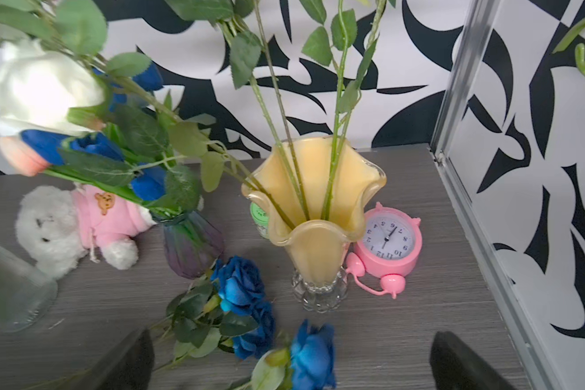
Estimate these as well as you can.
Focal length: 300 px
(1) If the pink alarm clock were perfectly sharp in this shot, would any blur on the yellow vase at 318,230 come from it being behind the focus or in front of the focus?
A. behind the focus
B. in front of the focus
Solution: B
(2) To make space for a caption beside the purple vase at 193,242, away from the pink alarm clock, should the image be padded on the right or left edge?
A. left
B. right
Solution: A
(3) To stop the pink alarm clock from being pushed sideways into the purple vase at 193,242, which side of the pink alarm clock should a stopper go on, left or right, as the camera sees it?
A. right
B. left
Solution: B
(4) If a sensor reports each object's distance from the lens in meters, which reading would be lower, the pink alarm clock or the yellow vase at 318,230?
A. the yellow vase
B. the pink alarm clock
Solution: A
